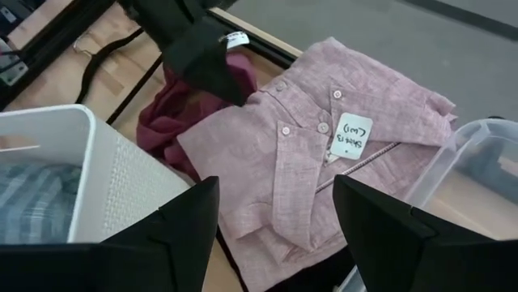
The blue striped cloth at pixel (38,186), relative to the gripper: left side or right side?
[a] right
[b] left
[b]
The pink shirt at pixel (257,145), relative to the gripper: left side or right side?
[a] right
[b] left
[b]
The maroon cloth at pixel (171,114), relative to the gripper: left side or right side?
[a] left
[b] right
[a]
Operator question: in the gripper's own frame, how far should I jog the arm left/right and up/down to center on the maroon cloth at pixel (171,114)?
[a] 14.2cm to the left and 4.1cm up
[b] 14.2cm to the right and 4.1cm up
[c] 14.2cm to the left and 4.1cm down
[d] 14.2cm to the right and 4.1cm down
[c]
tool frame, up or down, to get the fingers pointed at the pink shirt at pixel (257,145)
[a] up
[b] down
[b]
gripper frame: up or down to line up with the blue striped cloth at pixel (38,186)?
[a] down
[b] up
[a]
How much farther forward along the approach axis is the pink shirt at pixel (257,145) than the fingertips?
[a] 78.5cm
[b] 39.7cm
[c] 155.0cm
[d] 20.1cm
[d]
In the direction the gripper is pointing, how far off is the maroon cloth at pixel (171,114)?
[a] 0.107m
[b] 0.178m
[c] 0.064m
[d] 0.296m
[d]
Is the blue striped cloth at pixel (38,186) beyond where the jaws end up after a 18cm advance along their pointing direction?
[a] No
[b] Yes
[a]
